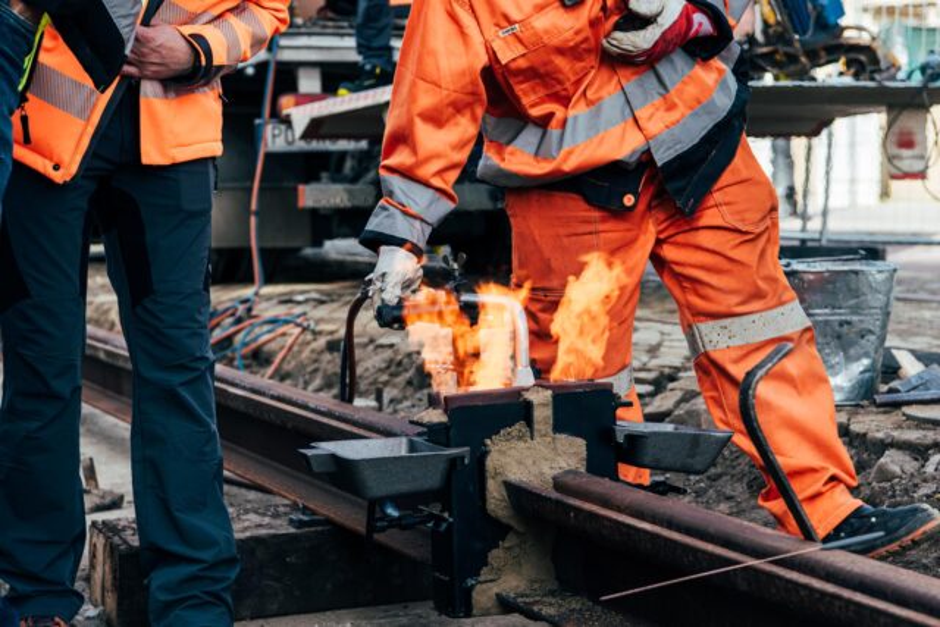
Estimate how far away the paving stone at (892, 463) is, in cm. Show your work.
Endpoints: (870, 473), (921, 463)
True span: about 15.3 cm
Span in the image = sqrt((921 - 870)^2 + (473 - 463)^2) = 52 px
Focal length: about 1510 px
Distance = focal length * true span / span in the image = 1510 * 15.3 / 52 = 444.3 cm
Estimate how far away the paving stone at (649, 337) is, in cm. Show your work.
Endpoints: (633, 337), (662, 337)
True span: about 13.6 cm
Span in the image = 662 - 633 = 29 px
Distance = focal length * true span / span in the image = 1510 * 13.6 / 29 = 708.1 cm
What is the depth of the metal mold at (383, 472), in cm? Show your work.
Endpoints: (307, 463), (468, 454)
True span: about 33.2 cm
Span in the image = sqrt((468 - 307)^2 + (463 - 454)^2) = 161 px
Distance = focal length * true span / span in the image = 1510 * 33.2 / 161 = 311.4 cm
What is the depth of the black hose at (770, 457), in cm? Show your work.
Endpoints: (781, 343), (809, 541)
True span: about 38.3 cm
Span in the image = sqrt((809 - 781)^2 + (541 - 343)^2) = 200 px
Distance = focal length * true span / span in the image = 1510 * 38.3 / 200 = 289.2 cm
